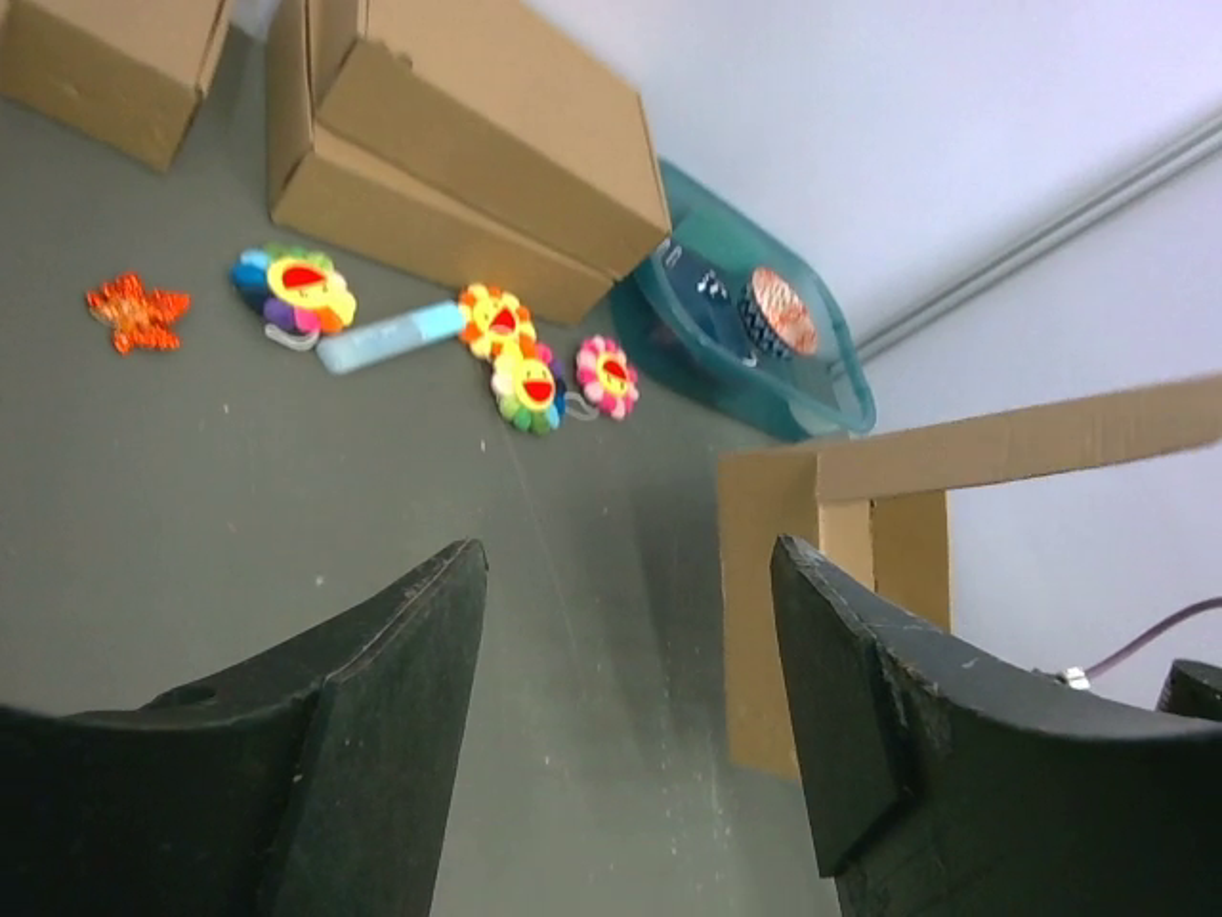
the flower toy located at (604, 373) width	6.7 centimetres.
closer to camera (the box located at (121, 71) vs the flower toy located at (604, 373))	The box.
